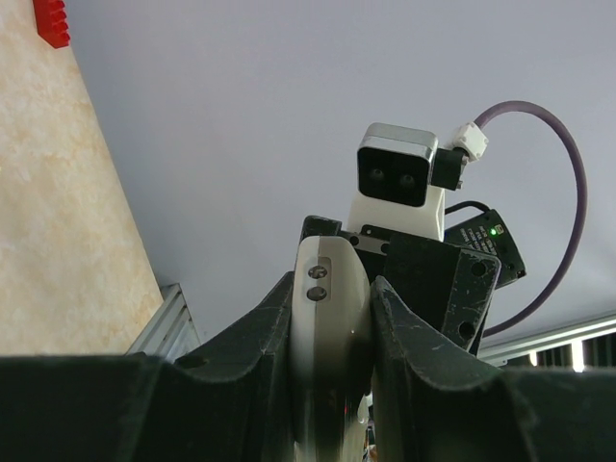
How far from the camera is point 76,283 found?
488mm

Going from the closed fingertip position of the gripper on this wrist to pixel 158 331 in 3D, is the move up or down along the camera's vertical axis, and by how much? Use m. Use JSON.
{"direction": "down", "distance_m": 0.135}

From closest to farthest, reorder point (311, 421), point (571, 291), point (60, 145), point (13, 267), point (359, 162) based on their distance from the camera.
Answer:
point (311, 421), point (359, 162), point (13, 267), point (60, 145), point (571, 291)

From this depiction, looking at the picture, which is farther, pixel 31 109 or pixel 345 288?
pixel 31 109

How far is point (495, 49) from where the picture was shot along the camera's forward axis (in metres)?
0.670

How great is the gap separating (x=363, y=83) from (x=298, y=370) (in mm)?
645

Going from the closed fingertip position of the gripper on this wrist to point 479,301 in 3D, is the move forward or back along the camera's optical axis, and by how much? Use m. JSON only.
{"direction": "forward", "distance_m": 0.060}

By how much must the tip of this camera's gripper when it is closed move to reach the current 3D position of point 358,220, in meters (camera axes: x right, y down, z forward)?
(0.023, -0.026, 0.113)

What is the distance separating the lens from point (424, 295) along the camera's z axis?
0.224 m

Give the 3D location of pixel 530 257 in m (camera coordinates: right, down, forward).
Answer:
(0.432, 0.051, 0.775)

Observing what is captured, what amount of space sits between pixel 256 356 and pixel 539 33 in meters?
0.790

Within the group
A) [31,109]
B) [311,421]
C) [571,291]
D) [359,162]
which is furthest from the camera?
[571,291]

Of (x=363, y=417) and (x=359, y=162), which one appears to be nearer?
(x=363, y=417)

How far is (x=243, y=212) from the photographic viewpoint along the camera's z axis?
28.76 inches

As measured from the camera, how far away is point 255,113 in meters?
0.687

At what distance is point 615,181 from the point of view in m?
0.734

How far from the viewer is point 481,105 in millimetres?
693

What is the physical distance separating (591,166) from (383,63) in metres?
0.429

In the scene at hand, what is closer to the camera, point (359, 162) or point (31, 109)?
point (359, 162)

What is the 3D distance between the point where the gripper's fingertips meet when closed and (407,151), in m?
0.108

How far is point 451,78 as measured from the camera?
0.680 meters

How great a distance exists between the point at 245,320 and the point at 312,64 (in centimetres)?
63.8

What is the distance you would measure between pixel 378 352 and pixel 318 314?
0.019m

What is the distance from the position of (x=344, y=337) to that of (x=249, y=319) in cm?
2.4

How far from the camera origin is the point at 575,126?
0.706 m

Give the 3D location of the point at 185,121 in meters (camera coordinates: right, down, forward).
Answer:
(-0.198, -0.178, 0.688)

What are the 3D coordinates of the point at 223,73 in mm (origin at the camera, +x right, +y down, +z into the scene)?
(-133, -251, 670)
